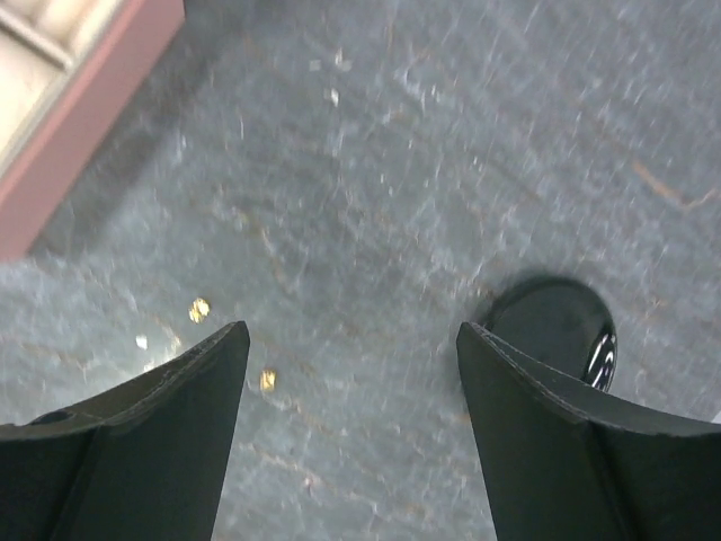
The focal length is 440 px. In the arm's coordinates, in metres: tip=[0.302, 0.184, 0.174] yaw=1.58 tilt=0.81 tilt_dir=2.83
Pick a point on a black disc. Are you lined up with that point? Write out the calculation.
Black disc: at (557, 328)
Spot straight below the gripper: (280, 279)
Offset right in the picture ≈ 0.227 m
Offset up in the picture ≈ -0.049 m
Picture right, in the arm's axes = (cos(yaw), sin(yaw)) = (cos(1.58), sin(1.58)) = (-0.009, 1.000)
Picture up, in the arm's axes = (-sin(yaw), cos(yaw)) = (-1.000, -0.009)
Move = offset right × picture right + offset up × picture up = 0.227 × (-0.009, 1.000) + (-0.049) × (-1.000, -0.009) = (0.047, 0.227) m
Target = tip + move = (0.302, 0.184) + (0.047, 0.227) = (0.349, 0.411) m
Length of the move = √(0.047² + 0.227²) = 0.232 m
Lined up (within 0.02 m)? 0.232 ≥ 0.02, so no
